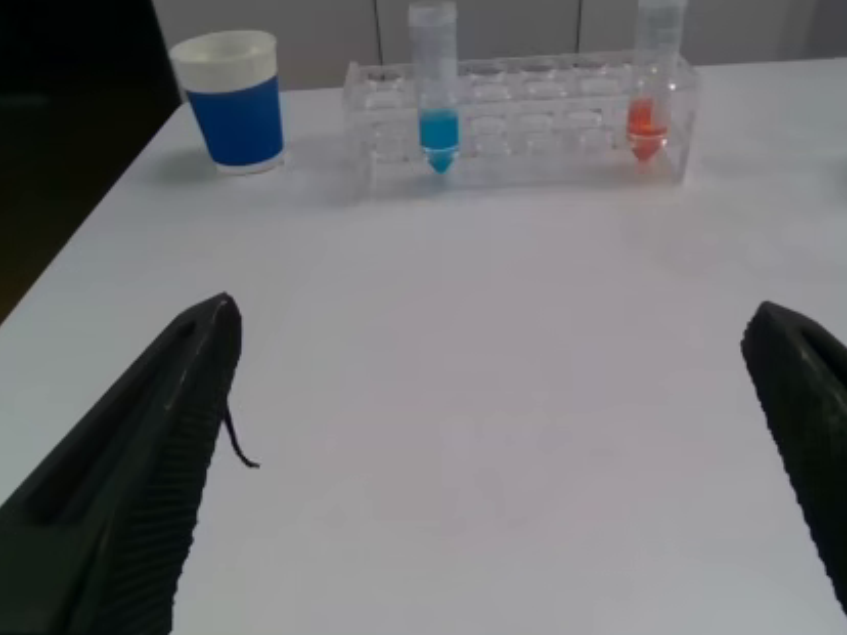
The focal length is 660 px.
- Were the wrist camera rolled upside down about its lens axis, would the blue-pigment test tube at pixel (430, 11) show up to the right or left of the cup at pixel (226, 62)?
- Left.
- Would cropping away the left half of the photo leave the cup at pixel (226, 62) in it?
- No.
